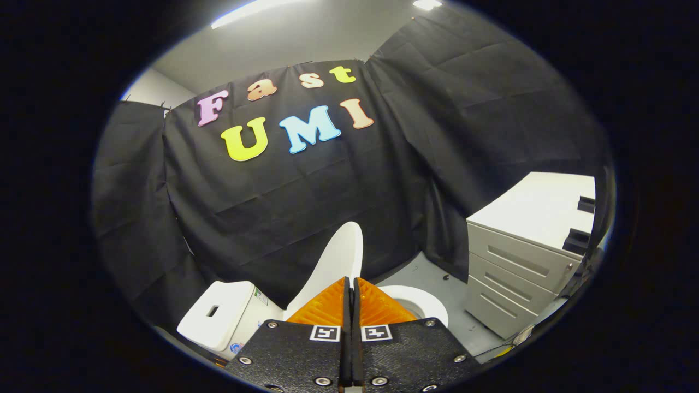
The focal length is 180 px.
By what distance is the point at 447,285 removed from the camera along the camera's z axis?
842mm

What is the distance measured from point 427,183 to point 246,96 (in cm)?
154.2

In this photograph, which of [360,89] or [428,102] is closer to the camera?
[428,102]

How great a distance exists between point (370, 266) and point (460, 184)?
34.52 inches

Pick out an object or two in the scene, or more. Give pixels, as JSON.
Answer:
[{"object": "square marker", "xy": [325, 333]}]

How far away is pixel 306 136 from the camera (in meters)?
1.043

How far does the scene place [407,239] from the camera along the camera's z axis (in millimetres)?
1314

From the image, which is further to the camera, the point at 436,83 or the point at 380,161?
the point at 380,161

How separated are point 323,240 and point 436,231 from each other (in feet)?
2.719

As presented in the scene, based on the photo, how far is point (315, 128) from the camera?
1.064 metres

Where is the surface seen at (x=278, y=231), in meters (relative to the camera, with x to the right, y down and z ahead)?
(-0.450, 0.183, 0.964)

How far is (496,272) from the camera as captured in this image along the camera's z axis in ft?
1.112

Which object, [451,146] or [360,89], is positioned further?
[360,89]

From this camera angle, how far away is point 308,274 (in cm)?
102.2

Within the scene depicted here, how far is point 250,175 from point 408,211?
1128mm

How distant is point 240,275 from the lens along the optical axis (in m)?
0.839

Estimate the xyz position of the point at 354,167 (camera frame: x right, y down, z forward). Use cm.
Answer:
(-1.0, -27.3, 116.4)

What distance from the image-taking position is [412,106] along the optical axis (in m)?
1.006
